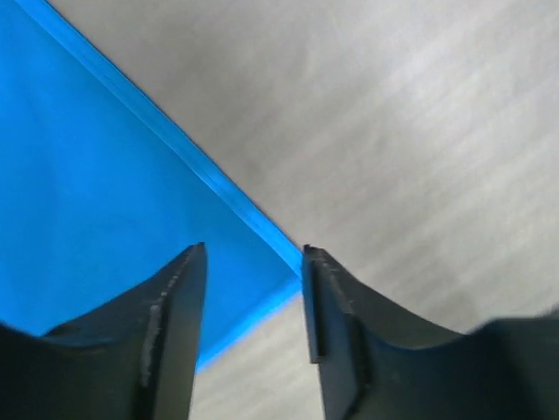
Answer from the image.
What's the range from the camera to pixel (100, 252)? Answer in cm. about 21.0 cm
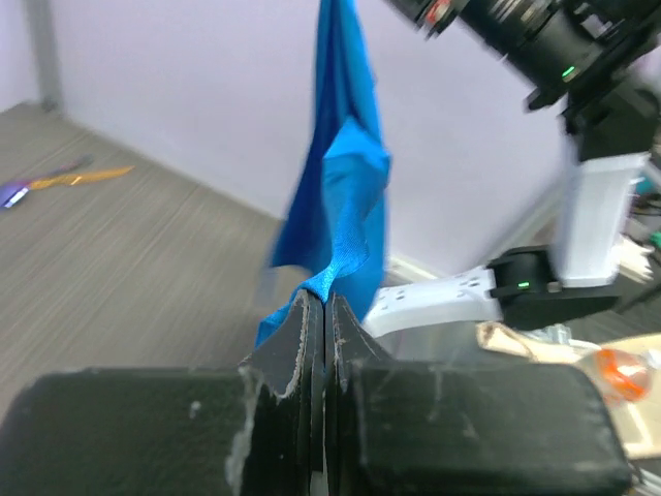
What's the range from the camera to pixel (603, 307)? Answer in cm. about 45.8 cm
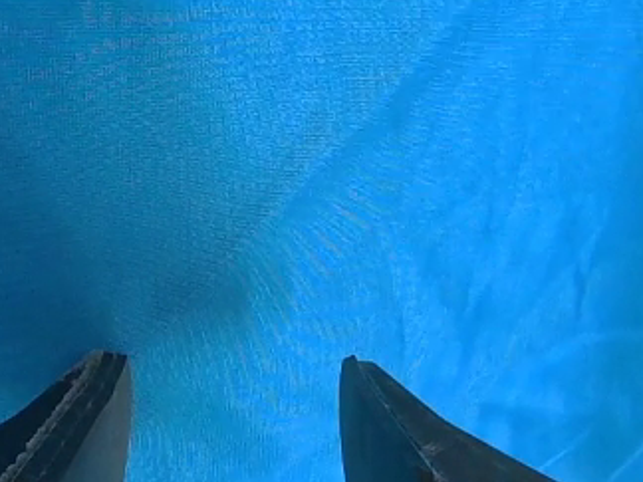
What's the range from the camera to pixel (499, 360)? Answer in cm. about 22.4 cm
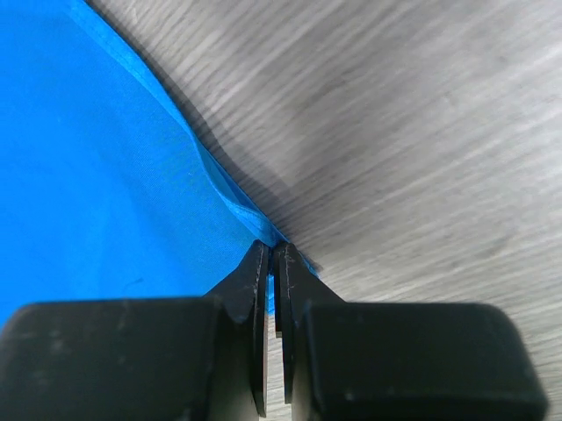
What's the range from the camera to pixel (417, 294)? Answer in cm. about 14.4 cm
